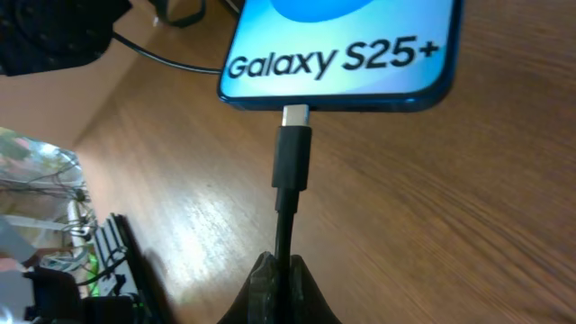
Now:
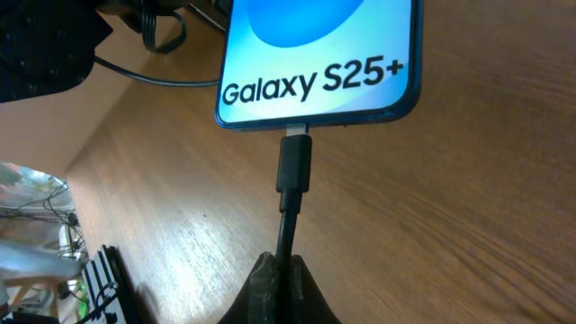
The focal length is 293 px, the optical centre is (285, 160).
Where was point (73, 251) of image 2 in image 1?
[81, 225]
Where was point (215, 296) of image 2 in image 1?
[218, 260]
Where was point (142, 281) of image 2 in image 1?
[149, 246]
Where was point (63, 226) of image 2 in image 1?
[71, 201]
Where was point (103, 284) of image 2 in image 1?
[113, 249]
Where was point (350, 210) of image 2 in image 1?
[348, 180]
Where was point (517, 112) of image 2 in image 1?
[515, 86]
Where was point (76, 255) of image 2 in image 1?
[85, 229]
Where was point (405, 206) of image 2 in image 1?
[401, 176]
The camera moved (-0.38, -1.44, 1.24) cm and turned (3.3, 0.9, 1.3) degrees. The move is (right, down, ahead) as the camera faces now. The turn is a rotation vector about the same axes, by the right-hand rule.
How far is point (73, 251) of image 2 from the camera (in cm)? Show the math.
Match in image 1: (81, 225)
Lens distortion: small
With the camera's turn undone = (81, 225) rotated by (-3.3, -0.9, -1.3) degrees = (73, 249)
Shift in y = 249 - 251 = -2 px, too small to triangulate
Depth ≈ 230.1 cm
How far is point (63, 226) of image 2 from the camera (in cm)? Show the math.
Match in image 1: (71, 201)
Lens distortion: small
With the camera's turn undone = (71, 201) rotated by (-3.3, -0.9, -1.3) degrees = (63, 224)
Shift in y = 224 - 226 = -2 px, too small to triangulate
Depth ≈ 233.9 cm
